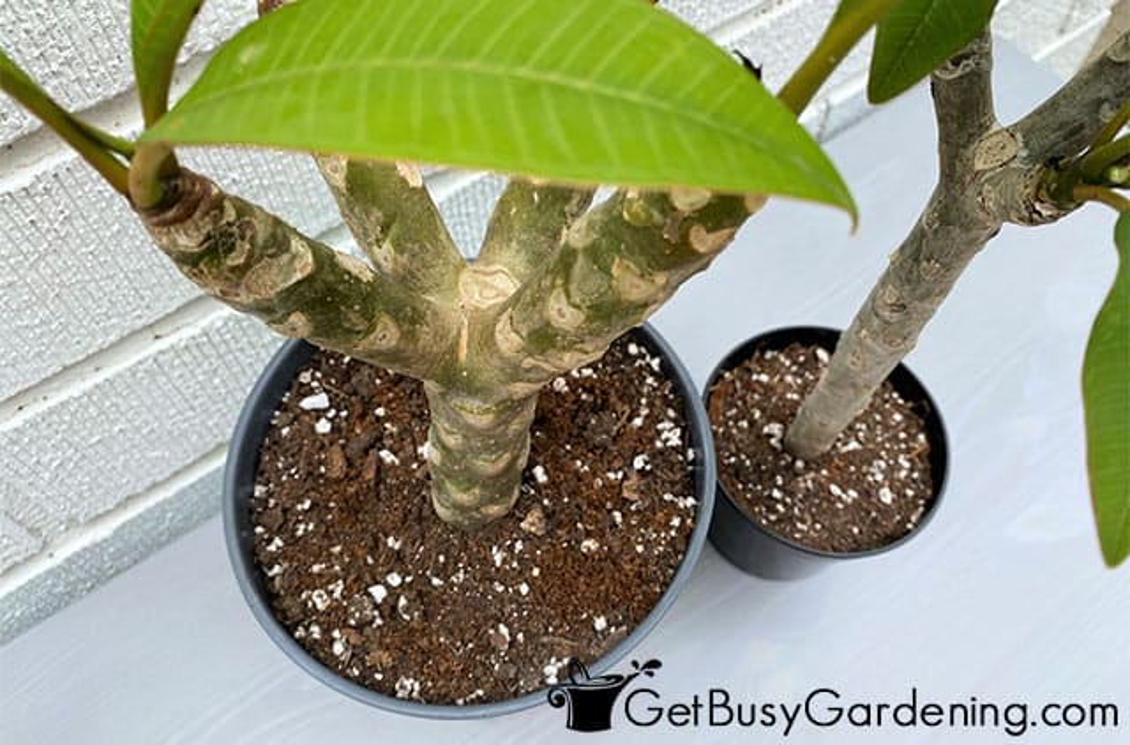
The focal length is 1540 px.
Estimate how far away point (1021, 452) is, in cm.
86.8
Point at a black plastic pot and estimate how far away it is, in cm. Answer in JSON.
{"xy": [258, 586], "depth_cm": 69.3}
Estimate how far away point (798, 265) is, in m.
0.933
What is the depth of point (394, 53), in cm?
38.3
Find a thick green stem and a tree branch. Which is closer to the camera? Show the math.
Thick green stem: at (295, 278), depth ~ 48.1 cm
Tree branch: at (917, 256), depth ~ 61.0 cm
Depths: 48.1 < 61.0
Closer to the camera: thick green stem
